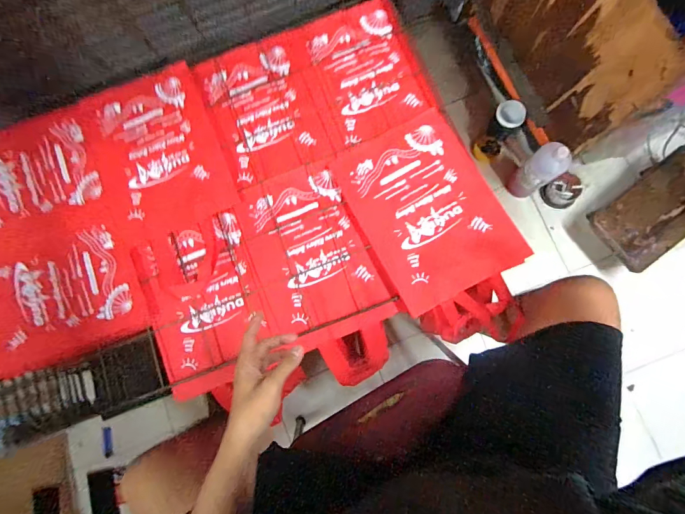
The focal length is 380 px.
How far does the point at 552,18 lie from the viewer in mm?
848

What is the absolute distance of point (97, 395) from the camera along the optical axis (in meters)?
0.994

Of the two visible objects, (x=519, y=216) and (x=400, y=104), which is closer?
(x=400, y=104)

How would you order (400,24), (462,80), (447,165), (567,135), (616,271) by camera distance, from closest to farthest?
(447,165), (400,24), (567,135), (616,271), (462,80)

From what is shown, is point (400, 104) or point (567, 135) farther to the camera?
point (567, 135)

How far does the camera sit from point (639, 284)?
104.6 cm

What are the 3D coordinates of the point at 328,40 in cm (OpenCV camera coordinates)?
(-3.3, -49.3, 85.5)

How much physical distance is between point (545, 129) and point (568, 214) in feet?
0.886

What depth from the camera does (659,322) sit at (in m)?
1.008

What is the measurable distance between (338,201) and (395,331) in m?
0.447

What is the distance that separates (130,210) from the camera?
31.40 inches

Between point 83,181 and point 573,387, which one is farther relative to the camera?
point 83,181

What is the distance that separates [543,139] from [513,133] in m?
0.138

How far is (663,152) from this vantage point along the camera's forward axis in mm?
1141

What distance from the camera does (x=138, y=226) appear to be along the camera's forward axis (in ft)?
2.608

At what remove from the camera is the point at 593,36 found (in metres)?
0.762

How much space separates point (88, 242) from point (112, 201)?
100 millimetres

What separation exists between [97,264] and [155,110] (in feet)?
1.174

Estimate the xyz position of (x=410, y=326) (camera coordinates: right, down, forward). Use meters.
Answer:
(0.191, 0.195, 1.059)

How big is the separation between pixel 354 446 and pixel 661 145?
4.136 ft

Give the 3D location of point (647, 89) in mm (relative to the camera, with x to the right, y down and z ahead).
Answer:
(568, -313, 700)

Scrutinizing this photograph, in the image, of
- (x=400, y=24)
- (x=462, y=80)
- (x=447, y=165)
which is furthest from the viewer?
(x=462, y=80)

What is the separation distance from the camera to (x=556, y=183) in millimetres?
1103
